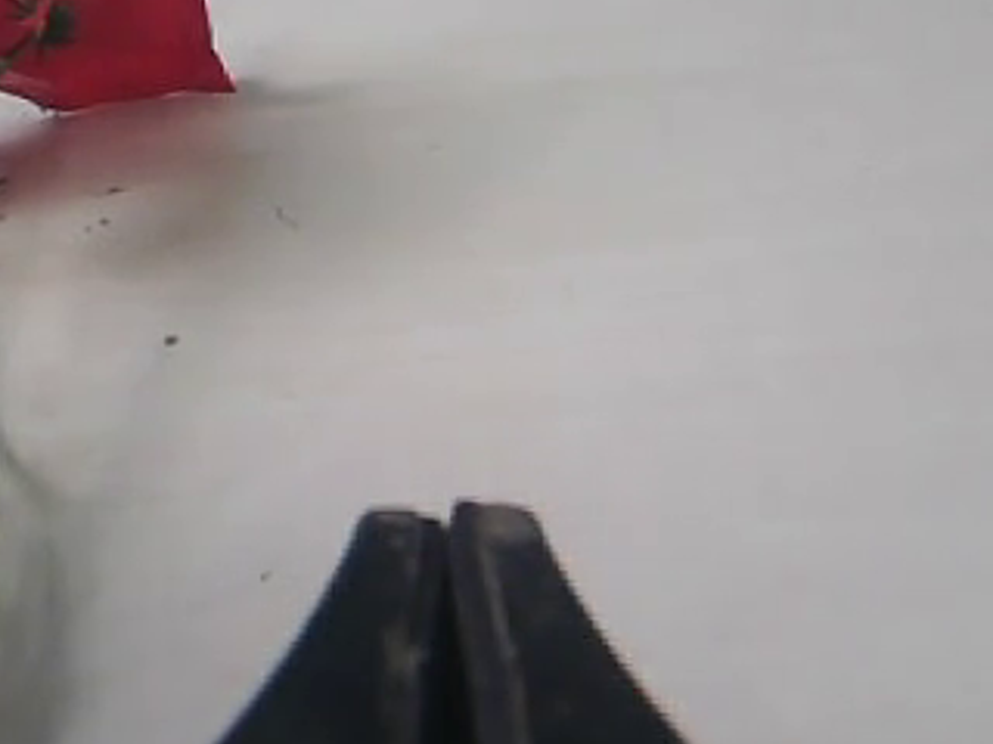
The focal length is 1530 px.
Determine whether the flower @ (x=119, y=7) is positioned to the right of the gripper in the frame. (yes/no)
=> No
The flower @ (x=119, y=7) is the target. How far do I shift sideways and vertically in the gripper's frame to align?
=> Left by 10.9 cm, down by 4.5 cm
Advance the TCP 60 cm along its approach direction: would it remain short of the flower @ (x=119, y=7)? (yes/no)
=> No
